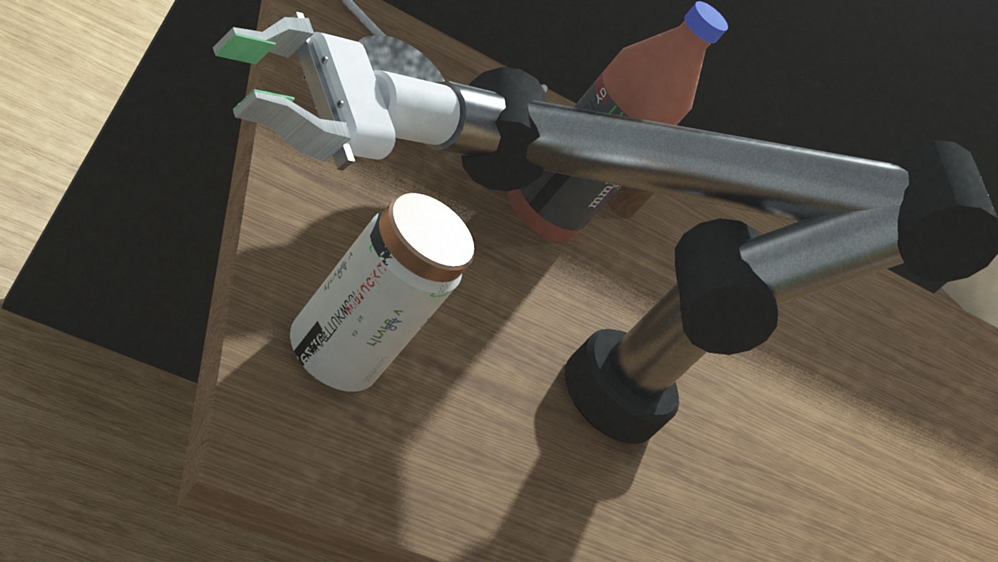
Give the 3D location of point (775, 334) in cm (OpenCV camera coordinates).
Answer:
(24.5, 4.8, 123.1)

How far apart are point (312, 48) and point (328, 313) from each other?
18.2 cm

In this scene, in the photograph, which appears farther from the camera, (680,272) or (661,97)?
(661,97)

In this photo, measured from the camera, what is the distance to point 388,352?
0.845 metres

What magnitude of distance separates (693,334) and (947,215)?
180mm

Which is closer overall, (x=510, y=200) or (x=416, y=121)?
(x=416, y=121)

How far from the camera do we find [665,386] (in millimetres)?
986

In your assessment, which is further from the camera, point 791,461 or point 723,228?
point 791,461

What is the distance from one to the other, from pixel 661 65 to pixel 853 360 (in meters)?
0.403

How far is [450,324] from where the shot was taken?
0.976 m

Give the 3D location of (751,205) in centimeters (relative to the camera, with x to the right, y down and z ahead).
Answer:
(17.1, -5.1, 94.2)

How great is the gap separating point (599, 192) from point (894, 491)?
1.197ft

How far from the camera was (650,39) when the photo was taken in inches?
41.02

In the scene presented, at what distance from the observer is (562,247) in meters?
1.123

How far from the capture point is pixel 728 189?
0.941m

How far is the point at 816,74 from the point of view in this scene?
1632 mm

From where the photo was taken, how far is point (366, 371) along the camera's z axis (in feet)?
2.795
